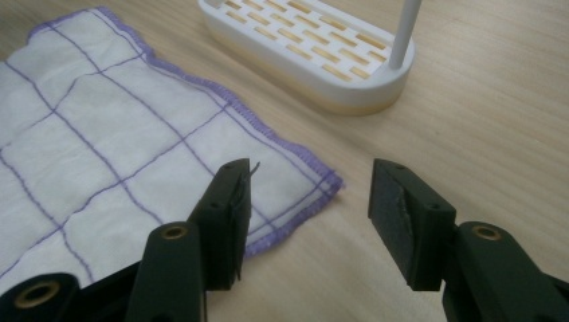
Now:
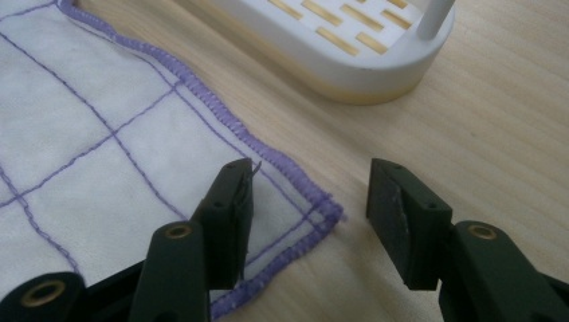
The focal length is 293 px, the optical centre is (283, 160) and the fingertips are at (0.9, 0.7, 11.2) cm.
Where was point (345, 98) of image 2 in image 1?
[344, 111]
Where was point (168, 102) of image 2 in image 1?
[220, 118]
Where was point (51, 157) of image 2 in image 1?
[142, 156]
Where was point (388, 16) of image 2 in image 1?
[372, 55]
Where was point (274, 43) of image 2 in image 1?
[293, 76]
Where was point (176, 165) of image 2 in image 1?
[226, 158]
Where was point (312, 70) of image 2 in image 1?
[319, 92]
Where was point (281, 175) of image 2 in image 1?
[298, 158]
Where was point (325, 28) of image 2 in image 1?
[328, 65]
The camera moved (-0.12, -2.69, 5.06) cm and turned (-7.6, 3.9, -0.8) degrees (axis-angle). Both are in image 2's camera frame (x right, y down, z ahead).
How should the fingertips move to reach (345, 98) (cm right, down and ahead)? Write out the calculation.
In image 1: (344, 111)
Lens distortion: small
With the camera's turn undone = (344, 111) rotated by (7.6, -3.9, 0.8) degrees = (326, 71)
Parallax in y = 71 - 98 = -27 px
Pixels from centre = 71 - 160 = -89 px
Depth = (focal length * move down - pixels from centre * move ahead) / parallax = (293 * (-2.69) - (-89) * 5.06) / (-27) = (-788.17 - (-450.34)) / (-27) = -337.83 / (-27) = 12.5 cm
Right of the camera = (x - centre x) * depth / focal length = (345 - 283) * 12.5 / 293 = 2.6 cm
Down from the camera = (y - centre y) * depth / focal length = (98 - 160) * 12.5 / 293 = -2.6 cm
Offset = (right, down, depth) - fingertips = (2.6, -2.6, 12.5) - (0.9, 0.7, 11.2) = (1.7, -3.3, 1.3) cm
Between the fingers? no
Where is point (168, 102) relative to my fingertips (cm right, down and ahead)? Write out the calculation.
In image 1: (220, 118)
Lens distortion: small
With the camera's turn undone = (220, 118) rotated by (7.6, -3.9, 0.8) degrees = (198, 75)
Parallax in x = 198 - 168 = 30 px
Pixels from centre = 198 - 283 = -85 px
Depth = (focal length * move right - pixels from centre * move ahead) / parallax = (293 * (-0.12) - (-85) * 5.06) / 30 = (-35.16 - (-430.1)) / 30 = 394.94 / 30 = 13.2 cm
Right of the camera = (x - centre x) * depth / focal length = (168 - 283) * 13.2 / 293 = -5.2 cm
Down from the camera = (y - centre y) * depth / focal length = (102 - 160) * 13.2 / 293 = -2.6 cm
Offset = (right, down, depth) - fingertips = (-5.2, -2.6, 13.2) - (0.9, 0.7, 11.2) = (-6.1, -3.3, 2.0) cm
Between the fingers? no
